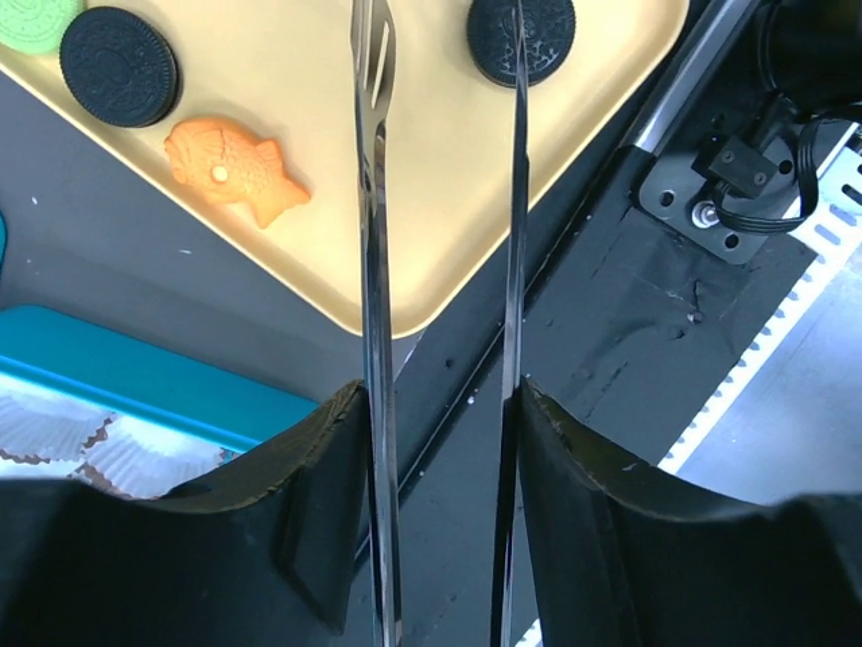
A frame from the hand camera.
Question: The black cookie located at 121,70 would fall on which page of a book spread, left or right, if the image is printed as-is?
Answer: left

Question: Suppose a robot drags the yellow tray located at 264,64 a little to the left. Relative to the image, is that toward the centre or away from the centre?
Answer: away from the centre

Question: If a grasp were aimed at the exact centre of this view, on which side of the yellow tray located at 264,64 would the gripper close, left or right?
Answer: right

